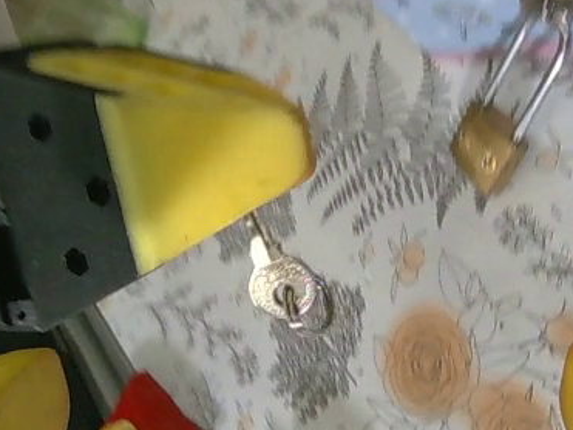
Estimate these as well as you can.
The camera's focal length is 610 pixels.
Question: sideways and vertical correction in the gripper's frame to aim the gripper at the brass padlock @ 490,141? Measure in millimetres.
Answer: 69 mm to the right; 24 mm down.

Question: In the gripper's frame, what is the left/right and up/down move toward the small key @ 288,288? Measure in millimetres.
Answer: 9 mm to the left; 119 mm down.

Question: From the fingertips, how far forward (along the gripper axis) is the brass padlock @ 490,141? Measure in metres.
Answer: 0.138 m.

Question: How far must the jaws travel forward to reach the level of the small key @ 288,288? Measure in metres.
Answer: 0.172 m.

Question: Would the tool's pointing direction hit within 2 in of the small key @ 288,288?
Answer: No.

